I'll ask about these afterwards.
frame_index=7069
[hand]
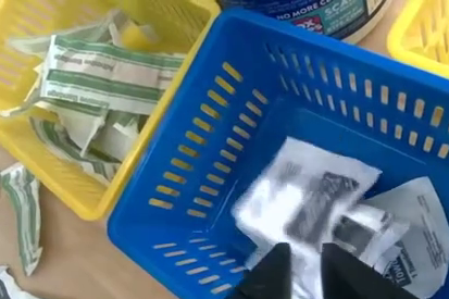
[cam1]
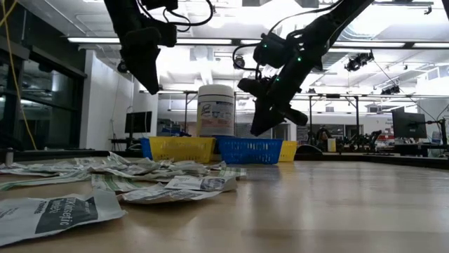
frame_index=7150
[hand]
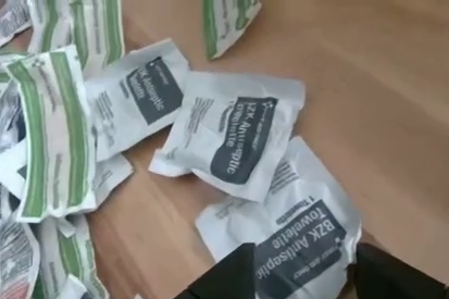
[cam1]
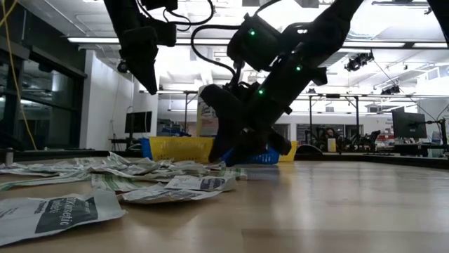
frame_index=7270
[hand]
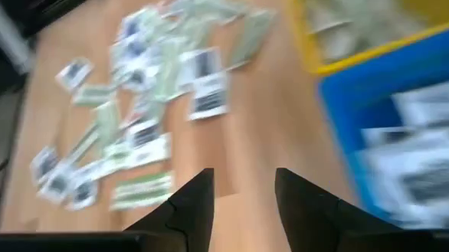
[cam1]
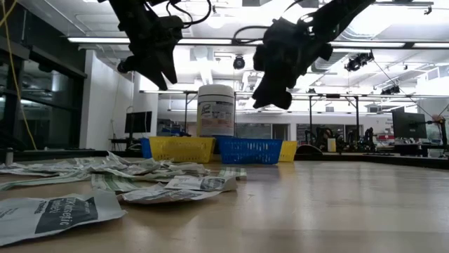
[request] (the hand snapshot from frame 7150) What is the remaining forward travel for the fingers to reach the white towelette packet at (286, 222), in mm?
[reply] 12 mm
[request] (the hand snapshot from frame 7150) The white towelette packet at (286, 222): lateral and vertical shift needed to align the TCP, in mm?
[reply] 7 mm left, 5 mm up
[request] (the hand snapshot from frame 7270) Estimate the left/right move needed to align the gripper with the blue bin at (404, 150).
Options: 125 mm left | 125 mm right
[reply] 125 mm right
